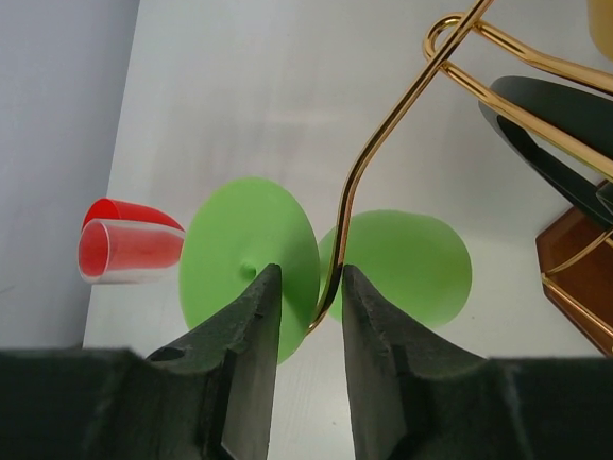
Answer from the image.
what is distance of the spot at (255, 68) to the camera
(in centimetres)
54.4 centimetres

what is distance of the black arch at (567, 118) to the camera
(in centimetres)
9.5 centimetres

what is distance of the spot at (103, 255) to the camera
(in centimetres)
43.8 centimetres

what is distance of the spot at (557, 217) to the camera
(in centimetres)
32.5 centimetres

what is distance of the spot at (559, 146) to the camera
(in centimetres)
9.5 centimetres

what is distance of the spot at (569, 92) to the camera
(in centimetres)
9.9 centimetres

